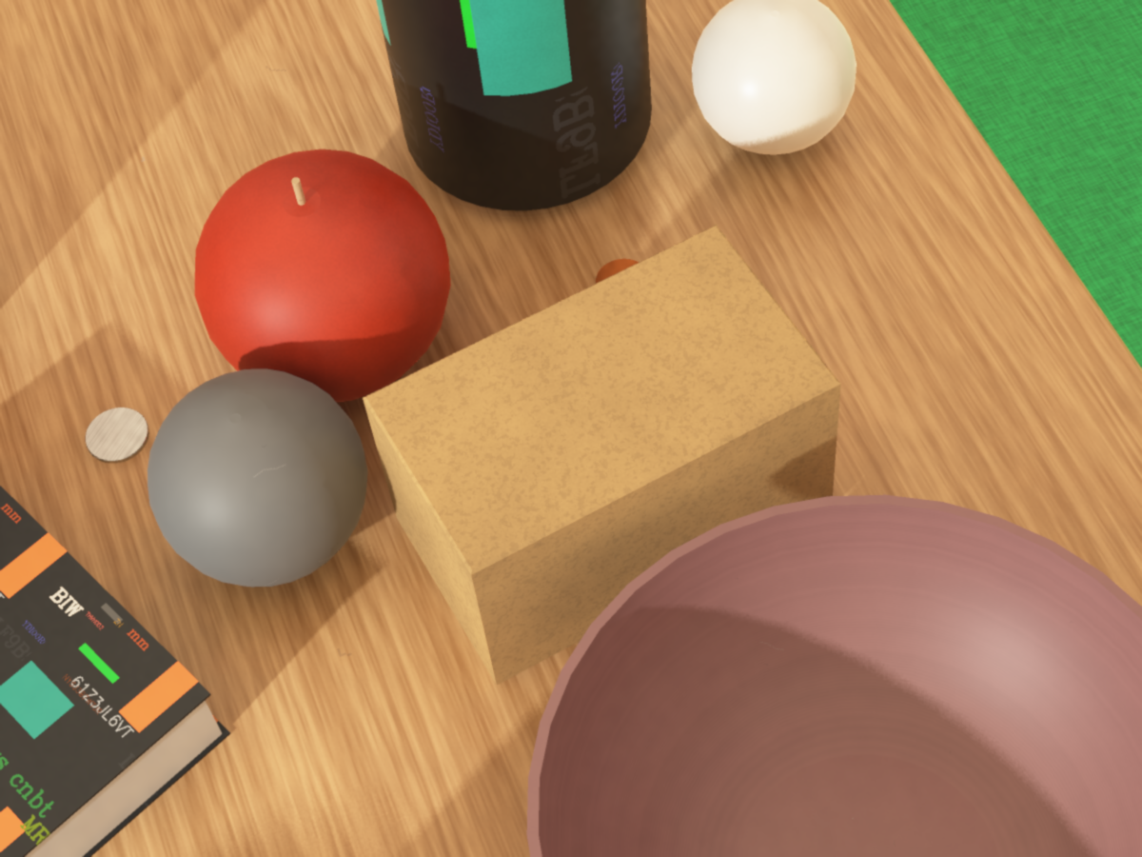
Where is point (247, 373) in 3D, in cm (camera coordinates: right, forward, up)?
(-9.7, 60.9, 1.6)

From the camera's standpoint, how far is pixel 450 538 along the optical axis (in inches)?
22.03

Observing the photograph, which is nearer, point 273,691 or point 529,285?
point 273,691

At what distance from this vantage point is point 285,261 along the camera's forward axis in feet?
2.017

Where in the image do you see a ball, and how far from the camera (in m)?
(774, 73), 0.673 m

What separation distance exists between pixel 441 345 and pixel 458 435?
110 mm

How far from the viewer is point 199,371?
2.242 feet

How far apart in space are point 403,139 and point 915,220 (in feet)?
0.611

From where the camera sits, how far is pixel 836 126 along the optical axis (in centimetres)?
72.3

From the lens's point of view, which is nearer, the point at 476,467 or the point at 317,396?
the point at 476,467

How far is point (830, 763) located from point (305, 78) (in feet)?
1.090

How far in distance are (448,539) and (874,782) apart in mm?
142

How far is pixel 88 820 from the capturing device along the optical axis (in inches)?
22.84

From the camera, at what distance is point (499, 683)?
0.611m

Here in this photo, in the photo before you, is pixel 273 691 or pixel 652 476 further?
pixel 273 691

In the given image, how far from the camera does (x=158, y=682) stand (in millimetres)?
589

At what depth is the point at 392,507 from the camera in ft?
2.129

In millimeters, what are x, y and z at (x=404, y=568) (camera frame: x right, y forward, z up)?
(-52, 636, -44)
